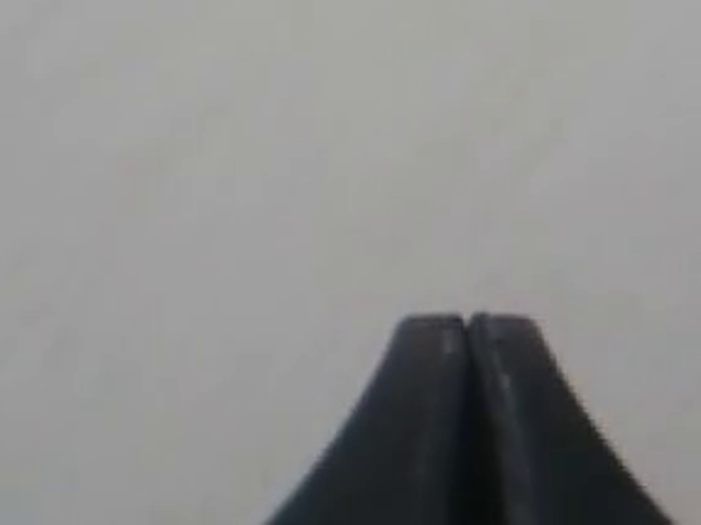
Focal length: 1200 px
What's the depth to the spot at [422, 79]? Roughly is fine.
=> 397 millimetres
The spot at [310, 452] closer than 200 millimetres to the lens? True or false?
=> False
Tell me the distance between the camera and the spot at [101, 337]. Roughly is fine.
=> 391 millimetres
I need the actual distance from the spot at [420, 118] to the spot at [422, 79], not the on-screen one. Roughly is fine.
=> 14 millimetres
